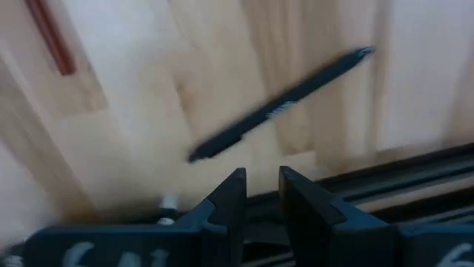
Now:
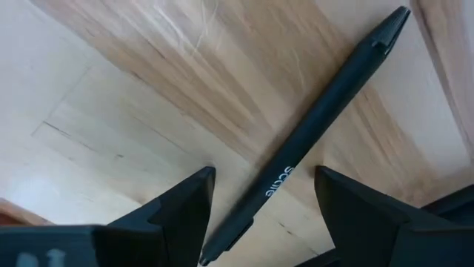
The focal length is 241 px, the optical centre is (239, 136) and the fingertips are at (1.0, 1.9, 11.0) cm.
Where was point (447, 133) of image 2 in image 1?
[360, 132]
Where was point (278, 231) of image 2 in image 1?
[250, 156]
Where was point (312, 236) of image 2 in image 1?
[267, 172]
